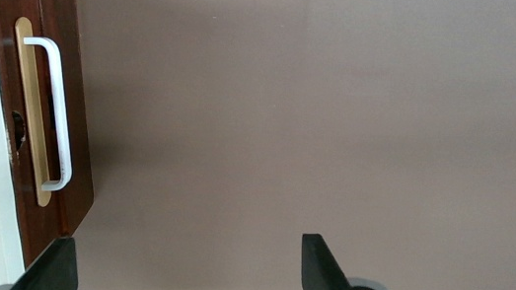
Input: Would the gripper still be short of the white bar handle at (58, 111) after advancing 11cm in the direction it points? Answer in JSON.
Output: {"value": true}
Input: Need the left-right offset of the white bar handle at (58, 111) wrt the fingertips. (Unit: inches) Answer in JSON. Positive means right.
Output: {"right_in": -6.1}
